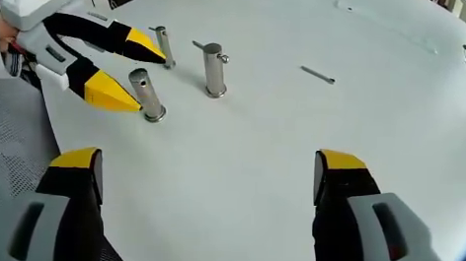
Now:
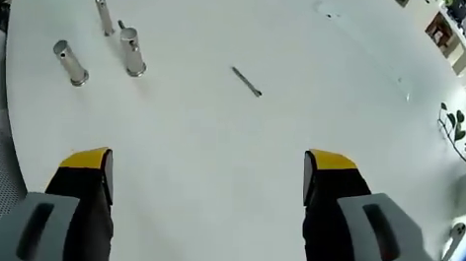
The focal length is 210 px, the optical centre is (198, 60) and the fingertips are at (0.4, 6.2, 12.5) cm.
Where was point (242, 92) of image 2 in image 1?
[320, 84]
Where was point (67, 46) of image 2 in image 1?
[146, 74]
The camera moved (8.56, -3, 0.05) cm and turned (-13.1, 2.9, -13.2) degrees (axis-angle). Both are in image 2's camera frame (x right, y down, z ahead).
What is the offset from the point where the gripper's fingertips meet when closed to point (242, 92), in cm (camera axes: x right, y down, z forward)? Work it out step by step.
In image 1: (320, 84)
Lens distortion: too large to triangulate
Depth ≈ 25.0 cm
Right of the camera ≈ 5.4 cm
Down from the camera ≈ 3.8 cm
Offset = (right, down, depth) - fingertips = (5.4, 3.8, 25.0) - (0.4, 6.2, 12.5) = (5.0, -2.4, 12.5) cm
Would closing now pinch that exact spot? no
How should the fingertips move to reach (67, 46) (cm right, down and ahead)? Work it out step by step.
In image 1: (146, 74)
Lens distortion: too large to triangulate
Depth ≈ 19.2 cm
Right of the camera ≈ -13.9 cm
Down from the camera ≈ -1.5 cm
Offset = (right, down, depth) - fingertips = (-13.9, -1.5, 19.2) - (0.4, 6.2, 12.5) = (-14.3, -7.7, 6.7) cm
Would closing now pinch that exact spot? no
